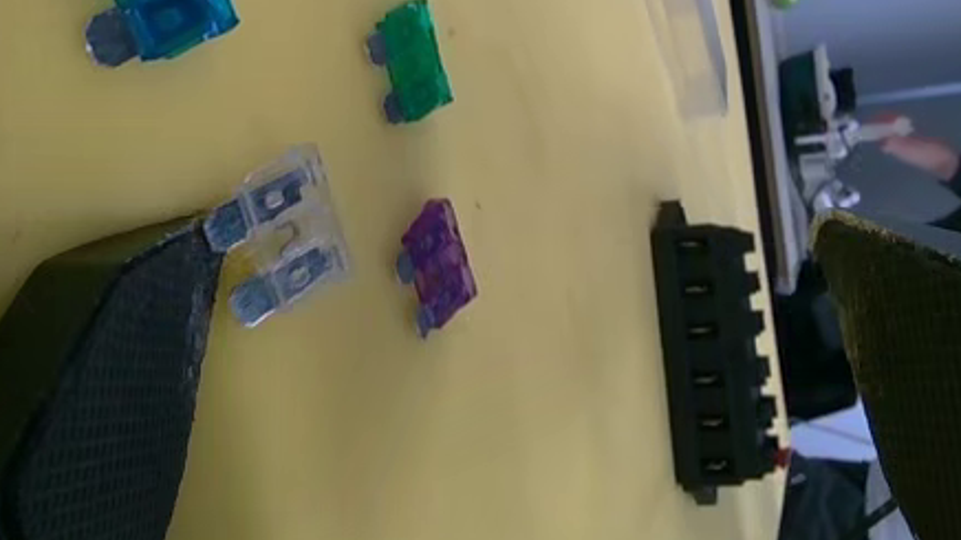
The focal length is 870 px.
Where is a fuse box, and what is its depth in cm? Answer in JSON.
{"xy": [715, 351], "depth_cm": 29.6}
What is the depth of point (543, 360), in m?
0.189
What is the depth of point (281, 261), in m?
0.104
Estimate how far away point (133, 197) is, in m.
0.087
